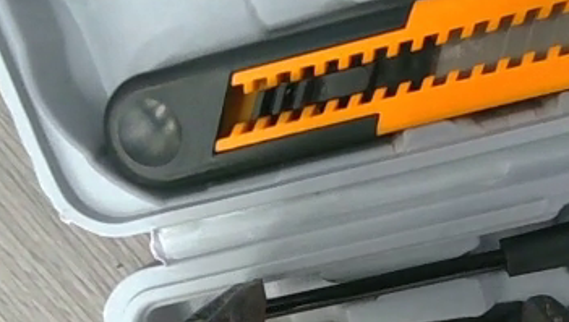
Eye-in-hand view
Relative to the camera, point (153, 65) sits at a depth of 165mm.
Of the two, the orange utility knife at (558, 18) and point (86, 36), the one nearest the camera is the orange utility knife at (558, 18).
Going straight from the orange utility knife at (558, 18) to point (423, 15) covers 26mm.
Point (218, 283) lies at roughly 154mm from the camera.
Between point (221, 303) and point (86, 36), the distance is 70mm.
